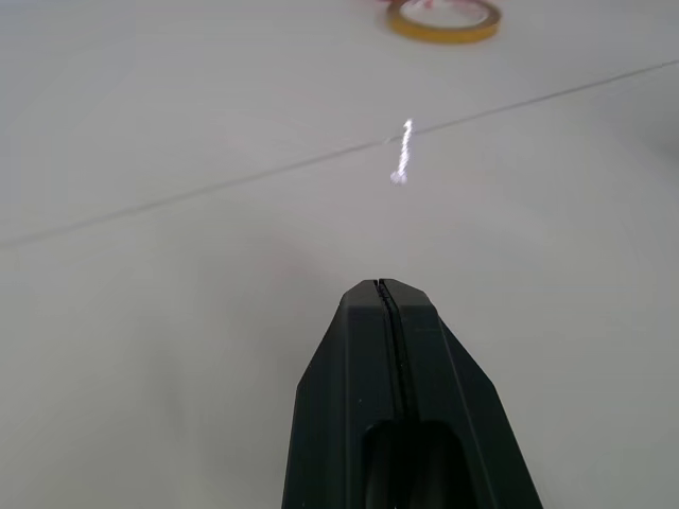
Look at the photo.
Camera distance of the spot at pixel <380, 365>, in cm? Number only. 6.4
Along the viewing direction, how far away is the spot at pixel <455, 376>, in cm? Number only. 6.3
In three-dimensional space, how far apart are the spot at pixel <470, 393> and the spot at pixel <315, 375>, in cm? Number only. 2.4
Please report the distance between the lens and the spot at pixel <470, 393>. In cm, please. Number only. 6.2
